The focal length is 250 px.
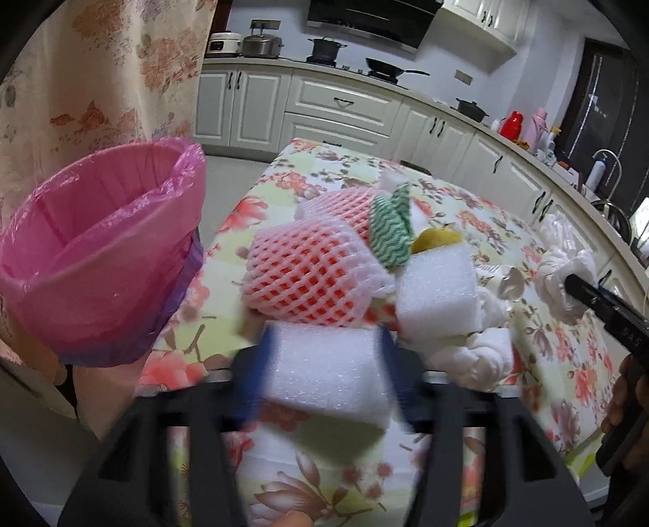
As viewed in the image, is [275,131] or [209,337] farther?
[275,131]

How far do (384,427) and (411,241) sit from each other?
147 millimetres

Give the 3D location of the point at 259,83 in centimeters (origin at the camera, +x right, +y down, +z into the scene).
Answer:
(-43.3, -120.7, 126.3)

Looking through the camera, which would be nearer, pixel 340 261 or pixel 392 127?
pixel 340 261

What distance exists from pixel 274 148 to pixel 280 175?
1468 millimetres

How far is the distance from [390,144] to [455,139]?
1.607 ft

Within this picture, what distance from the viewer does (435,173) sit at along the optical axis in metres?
1.64

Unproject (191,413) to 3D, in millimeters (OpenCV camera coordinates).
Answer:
(-40, 43, 57)

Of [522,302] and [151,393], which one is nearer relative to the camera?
[151,393]

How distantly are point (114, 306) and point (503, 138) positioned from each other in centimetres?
169.5

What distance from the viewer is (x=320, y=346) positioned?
0.14 meters

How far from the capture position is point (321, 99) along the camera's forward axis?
4.418ft

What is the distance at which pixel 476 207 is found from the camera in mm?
484

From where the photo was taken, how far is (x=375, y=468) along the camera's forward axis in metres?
0.13

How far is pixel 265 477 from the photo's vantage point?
0.11m

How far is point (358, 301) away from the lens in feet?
0.51

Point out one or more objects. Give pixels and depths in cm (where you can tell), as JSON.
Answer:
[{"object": "red-and-white foam net", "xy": [308, 275]}, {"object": "white foam block", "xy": [329, 373], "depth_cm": 12.6}, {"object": "pink bag", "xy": [101, 251]}, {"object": "green-striped cloth", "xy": [392, 234], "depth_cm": 19.7}]

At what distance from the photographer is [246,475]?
0.355ft
